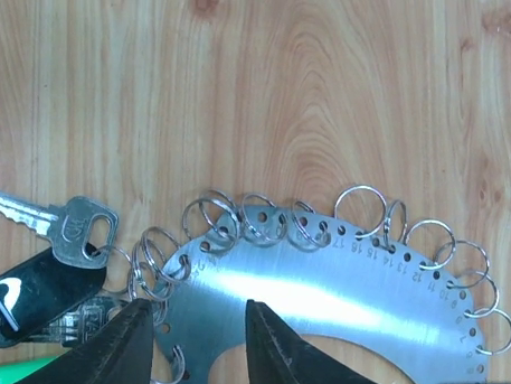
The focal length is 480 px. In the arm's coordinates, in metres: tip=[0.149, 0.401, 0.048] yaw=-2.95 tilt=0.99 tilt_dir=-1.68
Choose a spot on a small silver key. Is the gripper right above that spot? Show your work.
Small silver key: pixel (60, 223)
Where the gripper would land: (154, 309)
Error right in the image: about -0.034 m
Error up in the image: about 0.031 m
Image right, in the arm's axes = (cos(yaw), sin(yaw)) = (cos(-2.95), sin(-2.95)) = (-0.982, -0.190)
Image up, in the arm's axes = (-sin(yaw), cos(yaw)) = (0.190, -0.982)
Move = error right * image right + error up * image up = -0.034 * (-0.982, -0.190) + 0.031 * (0.190, -0.982) = (0.039, -0.024) m
Goal = tip + move = (0.149, 0.401) + (0.039, -0.024) = (0.188, 0.377) m
Length of the move = sqrt(0.039^2 + (-0.024)^2) = 0.046 m
Lined up (within 0.02 m)? 0.046 >= 0.02, so no
